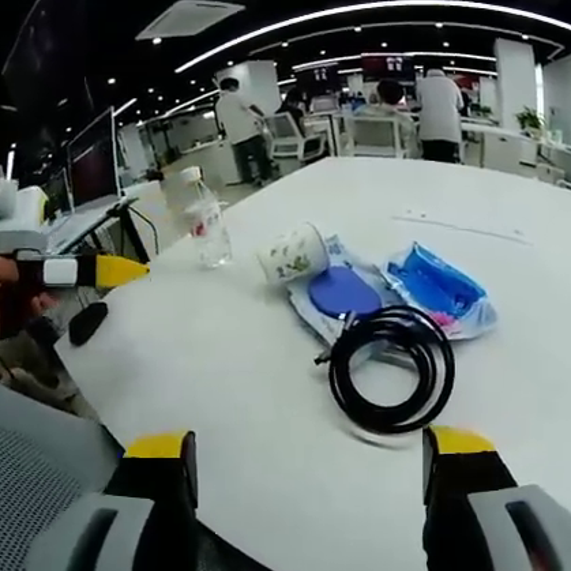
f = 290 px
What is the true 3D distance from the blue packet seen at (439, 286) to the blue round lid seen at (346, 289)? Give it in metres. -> Approximately 0.114 metres.
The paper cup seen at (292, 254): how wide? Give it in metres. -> Approximately 0.084 metres.
